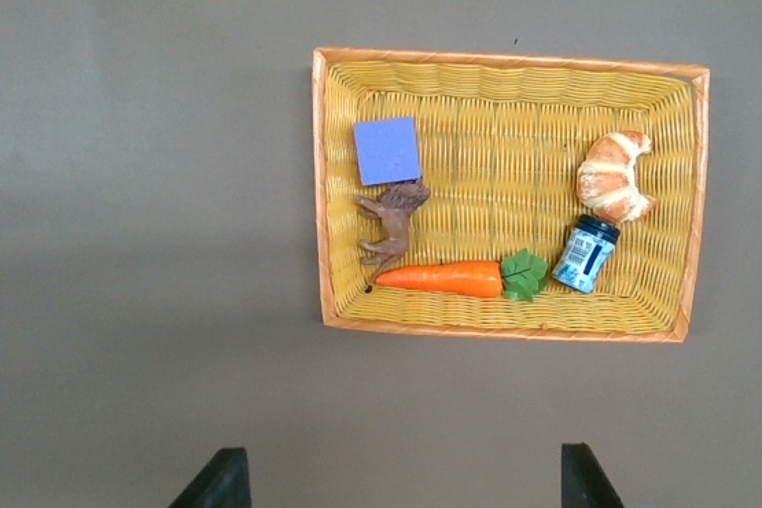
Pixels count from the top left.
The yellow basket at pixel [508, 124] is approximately 39.7 centimetres in width.
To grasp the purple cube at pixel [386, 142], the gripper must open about 5.9 centimetres.
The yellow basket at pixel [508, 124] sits 58.8 centimetres from the camera.
